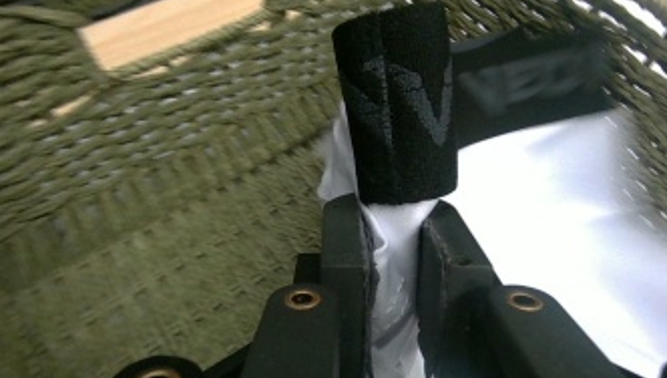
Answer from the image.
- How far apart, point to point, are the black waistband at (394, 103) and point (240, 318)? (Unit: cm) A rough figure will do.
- 15 cm
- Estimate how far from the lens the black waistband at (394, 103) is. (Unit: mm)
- 84 mm
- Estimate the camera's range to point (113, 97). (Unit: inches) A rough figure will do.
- 8 in
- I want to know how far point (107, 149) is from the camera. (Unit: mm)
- 219 mm
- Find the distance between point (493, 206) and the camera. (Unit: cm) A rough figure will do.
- 21 cm
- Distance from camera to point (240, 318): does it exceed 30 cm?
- No
